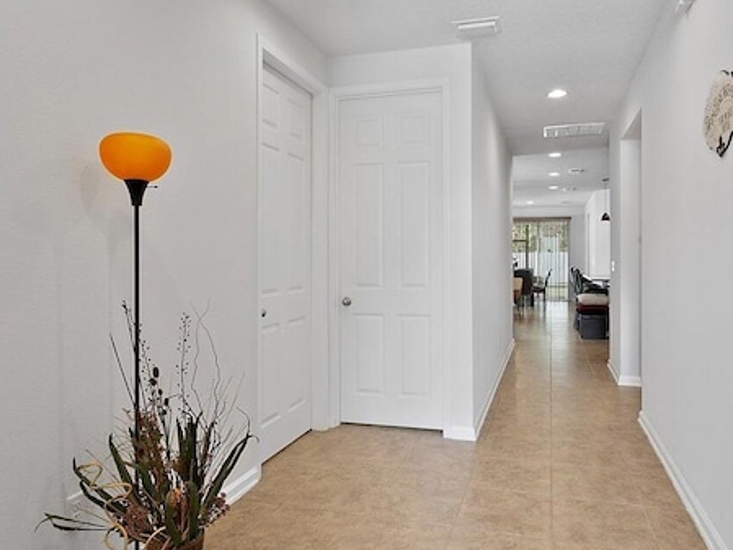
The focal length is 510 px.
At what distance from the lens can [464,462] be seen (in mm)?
3018

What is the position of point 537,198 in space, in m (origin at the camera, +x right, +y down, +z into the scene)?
(4.17, -1.86, 11.89)

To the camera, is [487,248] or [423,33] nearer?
[423,33]

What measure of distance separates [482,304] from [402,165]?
1237mm

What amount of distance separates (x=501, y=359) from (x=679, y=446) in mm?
2821

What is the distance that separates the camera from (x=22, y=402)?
5.47 feet

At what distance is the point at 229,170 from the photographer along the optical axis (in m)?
2.63

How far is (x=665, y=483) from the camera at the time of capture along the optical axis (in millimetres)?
2596

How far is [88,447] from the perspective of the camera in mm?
1916

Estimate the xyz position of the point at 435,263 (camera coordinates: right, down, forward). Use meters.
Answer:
(0.49, -0.08, 3.50)

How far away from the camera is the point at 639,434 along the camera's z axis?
11.0 ft

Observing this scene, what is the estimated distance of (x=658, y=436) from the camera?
9.87ft

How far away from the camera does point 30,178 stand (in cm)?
167

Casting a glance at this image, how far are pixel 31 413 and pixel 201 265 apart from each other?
93cm

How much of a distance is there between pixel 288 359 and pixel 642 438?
2406 mm

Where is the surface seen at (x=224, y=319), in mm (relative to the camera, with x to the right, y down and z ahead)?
(-693, 215, 2613)

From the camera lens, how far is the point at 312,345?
12.0ft

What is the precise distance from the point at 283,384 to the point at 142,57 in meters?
2.02

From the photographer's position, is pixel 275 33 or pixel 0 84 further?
pixel 275 33

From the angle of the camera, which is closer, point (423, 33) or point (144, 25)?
point (144, 25)

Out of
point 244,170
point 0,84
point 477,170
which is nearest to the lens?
point 0,84

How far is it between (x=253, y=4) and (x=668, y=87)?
2314 millimetres

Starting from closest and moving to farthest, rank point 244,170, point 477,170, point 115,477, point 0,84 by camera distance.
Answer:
point 0,84 < point 115,477 < point 244,170 < point 477,170
